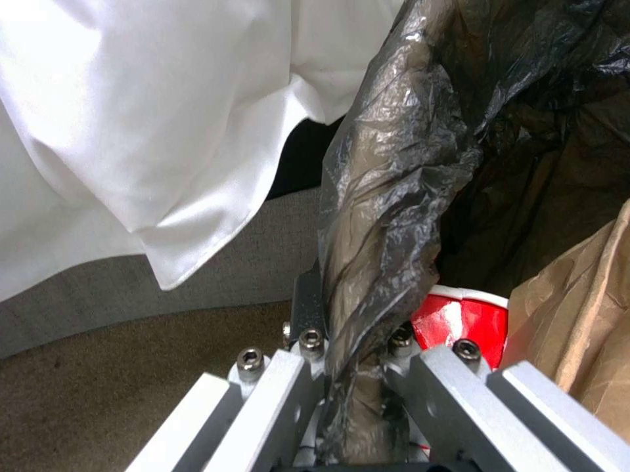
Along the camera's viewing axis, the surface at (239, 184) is 0.19 m out.
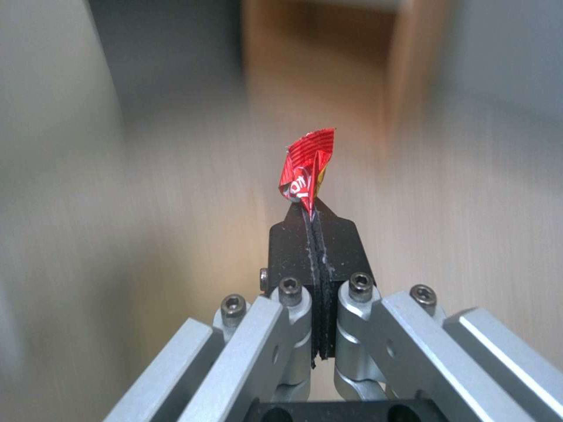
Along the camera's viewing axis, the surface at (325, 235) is 0.11 m out.
